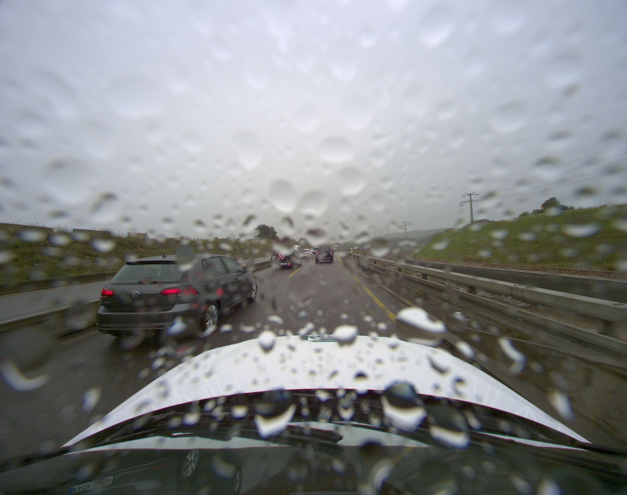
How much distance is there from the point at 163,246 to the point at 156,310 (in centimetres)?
3508

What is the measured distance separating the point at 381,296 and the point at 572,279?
553cm

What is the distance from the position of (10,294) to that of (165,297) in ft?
37.2

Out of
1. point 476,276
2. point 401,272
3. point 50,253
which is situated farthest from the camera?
point 50,253

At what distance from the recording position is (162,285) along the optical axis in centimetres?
330

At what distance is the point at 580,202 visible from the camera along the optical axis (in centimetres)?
188

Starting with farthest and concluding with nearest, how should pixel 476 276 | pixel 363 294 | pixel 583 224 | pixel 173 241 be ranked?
pixel 173 241
pixel 363 294
pixel 476 276
pixel 583 224

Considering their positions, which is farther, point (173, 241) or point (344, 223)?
point (173, 241)

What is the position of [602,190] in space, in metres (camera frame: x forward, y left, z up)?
(1.85, -2.24, 0.43)

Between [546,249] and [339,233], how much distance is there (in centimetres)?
1844

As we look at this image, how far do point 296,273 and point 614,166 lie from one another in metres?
15.4

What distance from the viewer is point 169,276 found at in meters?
3.18

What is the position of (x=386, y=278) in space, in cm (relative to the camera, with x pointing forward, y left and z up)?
(1022, -300, -140)

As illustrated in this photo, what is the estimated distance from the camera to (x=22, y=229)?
17794mm

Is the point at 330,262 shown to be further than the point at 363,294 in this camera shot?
Yes

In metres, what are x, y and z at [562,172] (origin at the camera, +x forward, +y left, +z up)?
(1.92, -2.00, 0.60)

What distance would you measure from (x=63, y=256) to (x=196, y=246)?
23265 millimetres

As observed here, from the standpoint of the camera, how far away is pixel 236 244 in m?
58.5

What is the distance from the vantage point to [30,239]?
16.5 m

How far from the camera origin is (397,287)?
8.13 metres

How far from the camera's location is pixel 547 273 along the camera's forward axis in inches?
79.2

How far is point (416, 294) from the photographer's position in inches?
268

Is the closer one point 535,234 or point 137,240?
point 535,234
